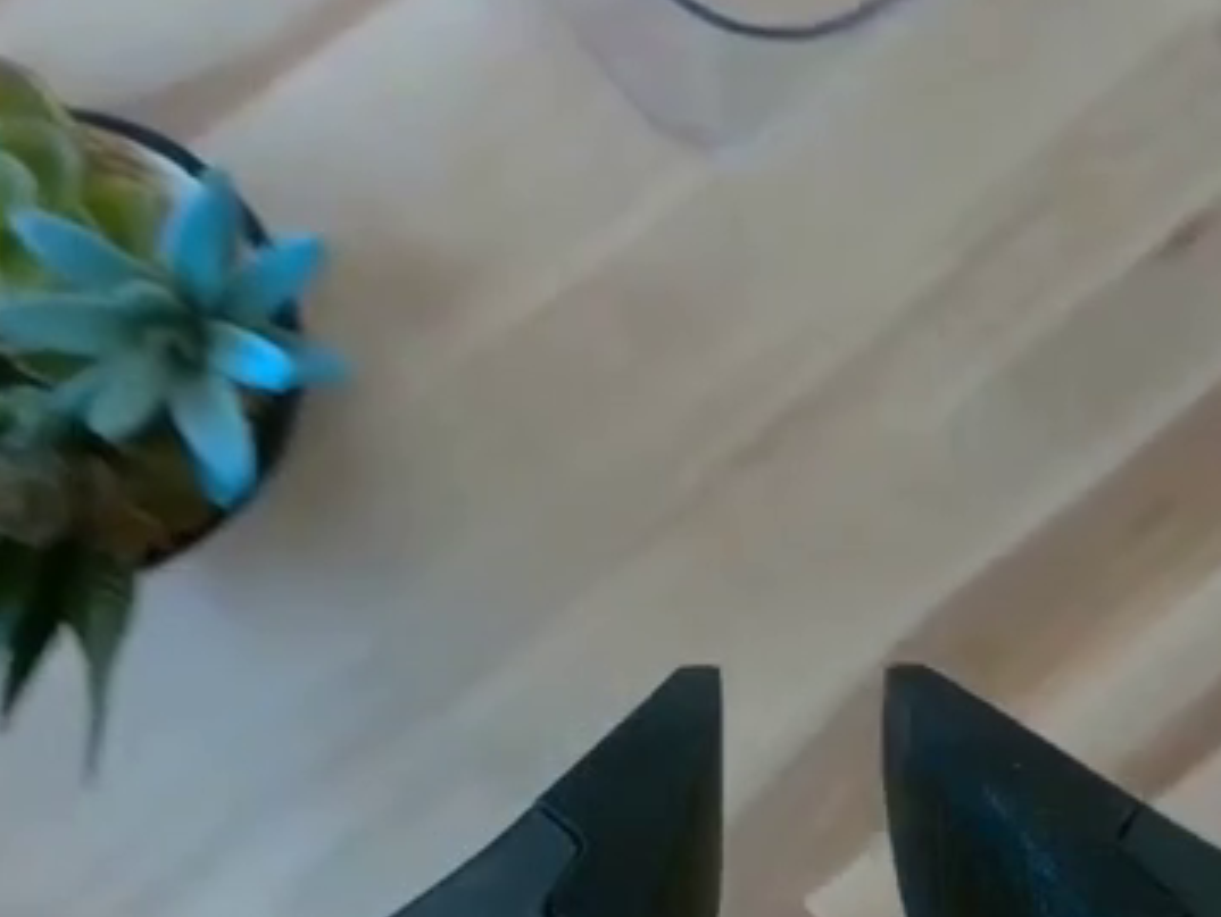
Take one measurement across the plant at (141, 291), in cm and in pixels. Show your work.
Actual span ~ 5.6 cm
Opposite edges: (27, 211), (283, 391)
Span in pixels = sqrt((283 - 27)**2 + (391 - 211)**2) = 313 px
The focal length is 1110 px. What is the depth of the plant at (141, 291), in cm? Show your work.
Distance from the camera = focal length * actual span / span in pixels = 1110 * 5.6 / 313 = 19.9 cm
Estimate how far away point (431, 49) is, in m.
0.296
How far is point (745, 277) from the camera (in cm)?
30.9
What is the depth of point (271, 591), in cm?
29.8
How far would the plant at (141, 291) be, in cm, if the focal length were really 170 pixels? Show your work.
Distance from the camera = focal length * actual span / span in pixels = 170 * 5.6 / 313 = 3.0 cm
